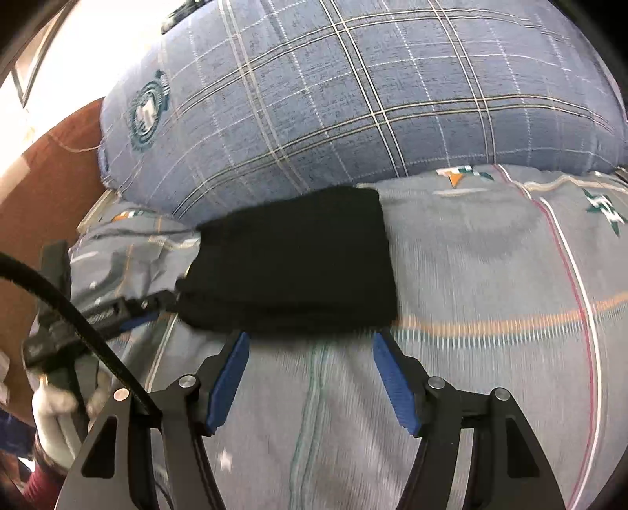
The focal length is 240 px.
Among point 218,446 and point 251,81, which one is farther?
point 251,81

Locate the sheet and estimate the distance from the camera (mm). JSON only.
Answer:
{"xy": [490, 274], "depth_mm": 157}

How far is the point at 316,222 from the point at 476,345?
16.4 centimetres

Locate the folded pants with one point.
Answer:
[294,267]

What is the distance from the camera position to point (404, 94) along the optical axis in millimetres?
240

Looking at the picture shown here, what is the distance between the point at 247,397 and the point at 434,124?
1.261ft

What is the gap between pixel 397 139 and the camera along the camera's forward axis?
284 mm

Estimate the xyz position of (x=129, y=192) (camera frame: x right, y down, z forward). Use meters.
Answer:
(-0.426, -0.185, 0.430)

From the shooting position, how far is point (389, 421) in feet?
0.415

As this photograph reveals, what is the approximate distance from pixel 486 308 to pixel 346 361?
0.376 ft

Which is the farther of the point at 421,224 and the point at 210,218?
the point at 210,218

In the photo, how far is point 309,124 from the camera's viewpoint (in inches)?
11.65

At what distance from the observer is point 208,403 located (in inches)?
2.54

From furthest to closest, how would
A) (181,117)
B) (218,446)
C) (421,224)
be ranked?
1. (181,117)
2. (421,224)
3. (218,446)

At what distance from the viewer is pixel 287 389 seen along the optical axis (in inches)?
6.64

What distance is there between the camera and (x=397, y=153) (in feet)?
0.983

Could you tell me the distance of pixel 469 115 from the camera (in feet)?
0.745

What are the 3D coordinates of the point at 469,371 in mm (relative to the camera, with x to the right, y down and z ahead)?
(105, 67, 123)

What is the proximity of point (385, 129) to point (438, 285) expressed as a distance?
22.9 cm
